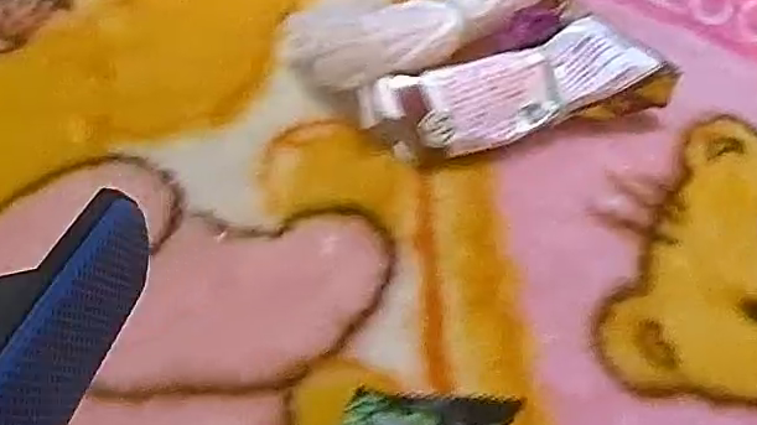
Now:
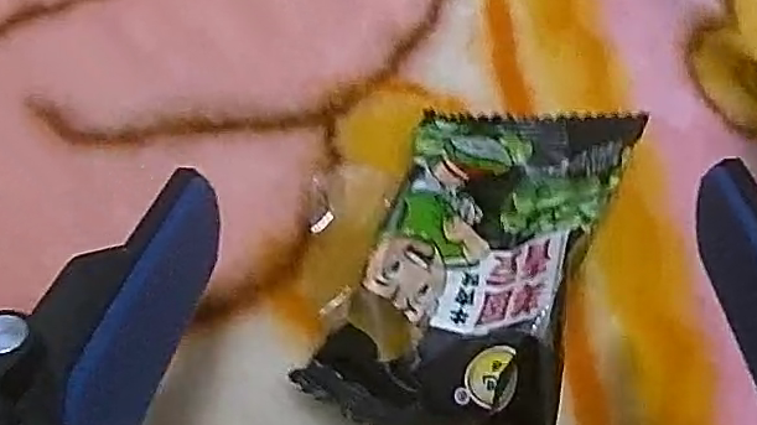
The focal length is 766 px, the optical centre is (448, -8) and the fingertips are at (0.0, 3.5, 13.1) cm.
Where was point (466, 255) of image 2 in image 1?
out of view
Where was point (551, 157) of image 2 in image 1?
out of view
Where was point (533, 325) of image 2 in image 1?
out of view
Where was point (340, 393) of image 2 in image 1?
out of view
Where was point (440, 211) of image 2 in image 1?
out of view
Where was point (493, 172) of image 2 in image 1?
out of view
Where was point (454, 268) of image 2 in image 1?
out of view
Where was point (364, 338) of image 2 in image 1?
out of view
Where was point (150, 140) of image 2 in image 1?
[149, 398]
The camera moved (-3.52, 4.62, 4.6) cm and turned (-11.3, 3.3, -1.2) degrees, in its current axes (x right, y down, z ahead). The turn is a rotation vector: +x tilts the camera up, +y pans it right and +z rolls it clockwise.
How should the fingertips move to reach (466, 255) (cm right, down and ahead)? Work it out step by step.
In image 1: out of view, so can't triangulate
Estimated depth ≈ 13.7 cm
Right of the camera ≈ 0.3 cm
Down from the camera ≈ 4.9 cm
Offset = (right, down, depth) − fingertips = (0.3, 4.9, 13.7) − (0.0, 3.5, 13.1) = (0.3, 1.4, 0.6) cm
If I closed now, would that point be between the fingertips? maybe
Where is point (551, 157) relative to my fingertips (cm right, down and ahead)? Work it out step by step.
In image 1: out of view, so can't triangulate
Estimated depth ≈ 15.7 cm
Right of the camera = (x − centre x) × depth / focal length = (551 − 448) × 15.7 / 766 = 2.1 cm
Down from the camera = (y − centre y) × depth / focal length = (157 − (-8)) × 15.7 / 766 = 3.4 cm
Offset = (right, down, depth) − fingertips = (2.1, 3.4, 15.7) − (0.0, 3.5, 13.1) = (2.1, -0.1, 2.6) cm
If I closed now, would that point be between the fingertips? no
